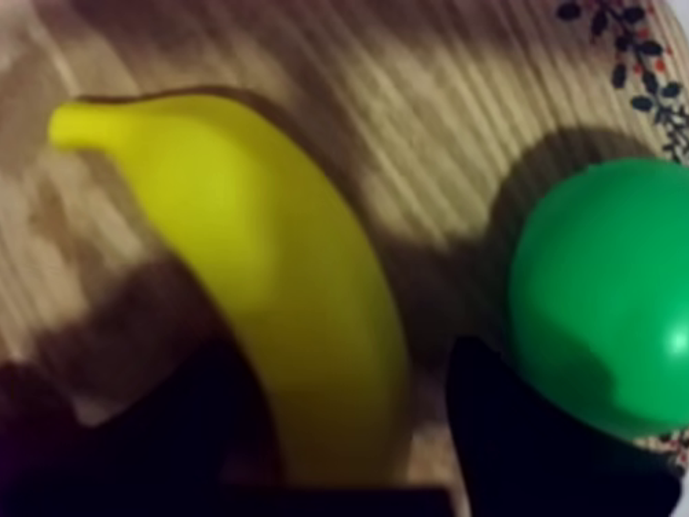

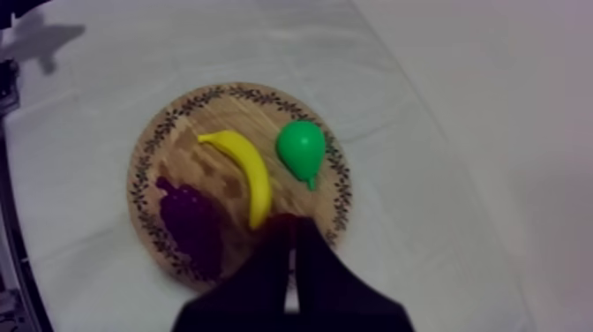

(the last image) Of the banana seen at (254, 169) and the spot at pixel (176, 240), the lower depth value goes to the spot at pixel (176, 240).
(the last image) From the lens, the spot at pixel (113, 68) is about 45.9 cm away.
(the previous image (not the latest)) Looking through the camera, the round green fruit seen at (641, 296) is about 8.6 cm away.
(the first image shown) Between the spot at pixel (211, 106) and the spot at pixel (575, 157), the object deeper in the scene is the spot at pixel (575, 157).
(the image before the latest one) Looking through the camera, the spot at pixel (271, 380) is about 10.2 cm away.
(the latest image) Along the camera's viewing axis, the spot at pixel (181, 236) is 37.0 cm out.
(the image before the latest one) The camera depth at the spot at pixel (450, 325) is 14.0 cm.
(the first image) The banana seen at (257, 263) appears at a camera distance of 9.7 cm.
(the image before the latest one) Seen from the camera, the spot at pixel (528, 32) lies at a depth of 12.1 cm.
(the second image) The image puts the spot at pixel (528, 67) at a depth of 40.3 cm.
